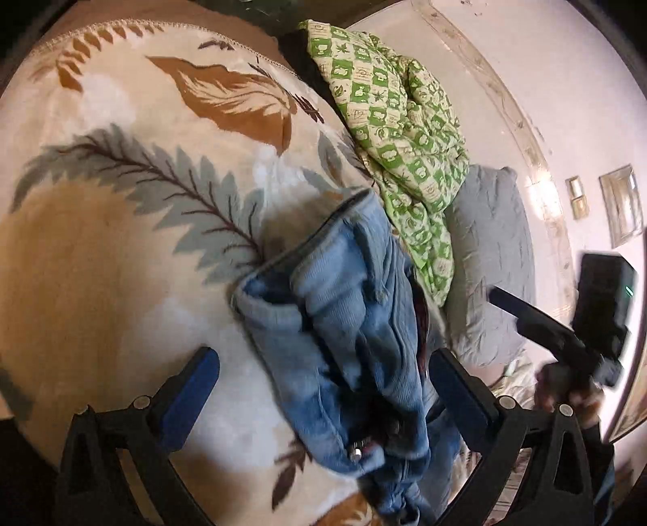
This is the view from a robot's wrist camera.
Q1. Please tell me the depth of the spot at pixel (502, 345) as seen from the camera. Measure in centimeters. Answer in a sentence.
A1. The depth of the spot at pixel (502, 345) is 53.8 centimetres.

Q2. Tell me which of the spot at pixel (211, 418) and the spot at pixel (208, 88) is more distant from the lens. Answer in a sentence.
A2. For the spot at pixel (211, 418) versus the spot at pixel (208, 88), the deeper object is the spot at pixel (208, 88).

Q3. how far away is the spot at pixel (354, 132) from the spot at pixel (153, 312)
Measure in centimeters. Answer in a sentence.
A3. The spot at pixel (153, 312) and the spot at pixel (354, 132) sit about 42.8 centimetres from each other.

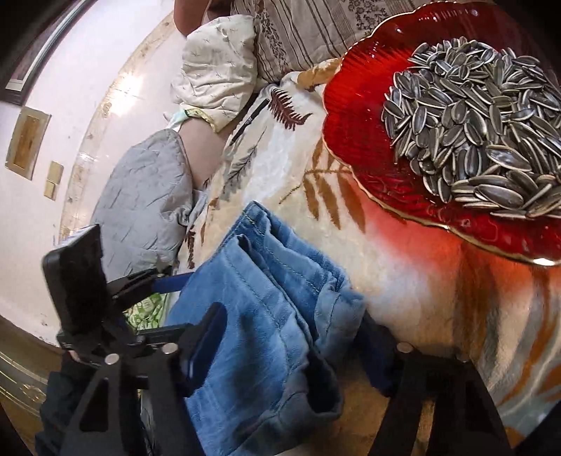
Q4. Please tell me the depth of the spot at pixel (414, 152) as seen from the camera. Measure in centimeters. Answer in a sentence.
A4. The depth of the spot at pixel (414, 152) is 9.9 centimetres.

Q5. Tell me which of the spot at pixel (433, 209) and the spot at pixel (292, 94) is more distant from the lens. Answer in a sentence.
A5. For the spot at pixel (433, 209) versus the spot at pixel (292, 94), the deeper object is the spot at pixel (292, 94).

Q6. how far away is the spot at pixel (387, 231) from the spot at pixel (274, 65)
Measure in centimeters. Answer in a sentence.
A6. The spot at pixel (274, 65) and the spot at pixel (387, 231) sit about 48.7 centimetres from each other.

